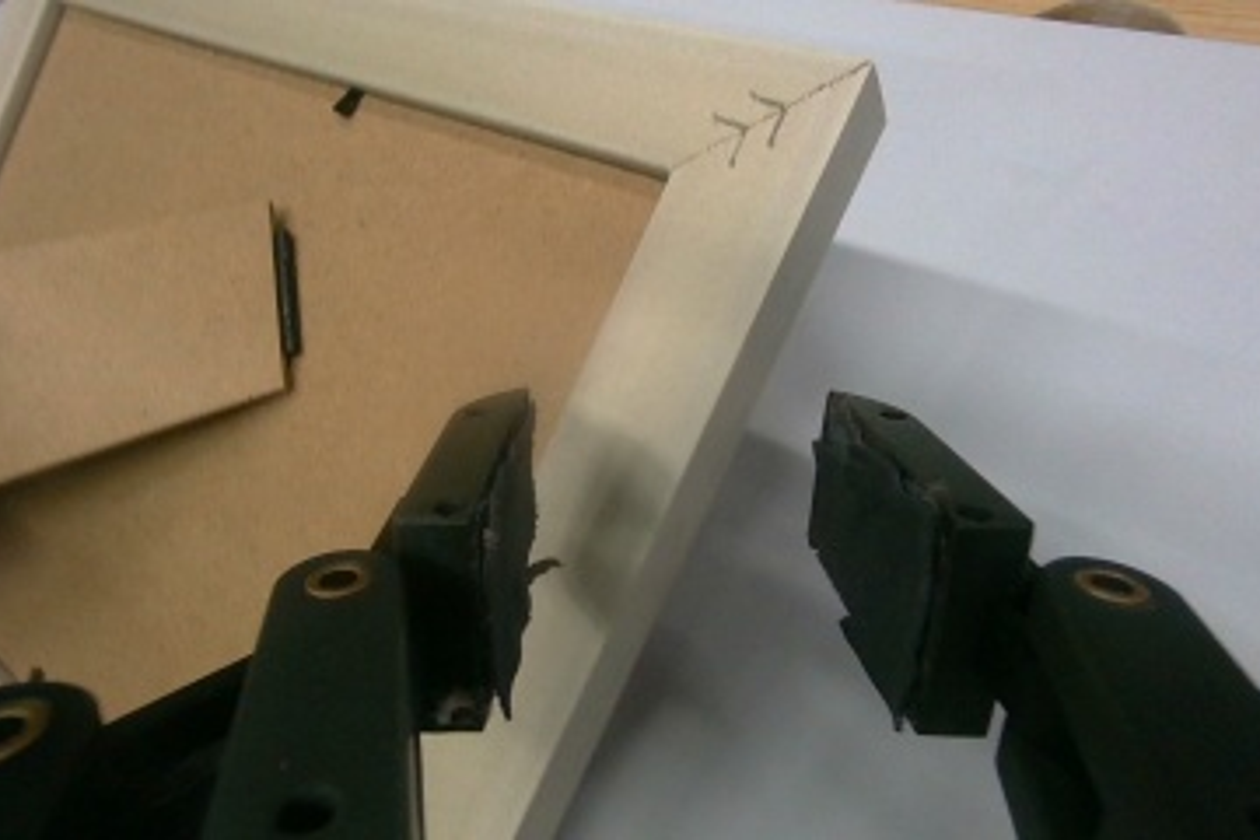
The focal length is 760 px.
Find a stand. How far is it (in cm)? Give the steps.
Position in the image: (50, 369)
Endpoints: (40, 247), (83, 456)
Size in the image = √((83 - 40)² + (456 - 247)²) = 213 px
True size ≈ 4.5 cm
Depth = focal length · true size / size in the image = 760 · 4.5 / 213 = 16.1 cm
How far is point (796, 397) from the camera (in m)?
0.186
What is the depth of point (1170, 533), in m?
0.150
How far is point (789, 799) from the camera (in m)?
0.144
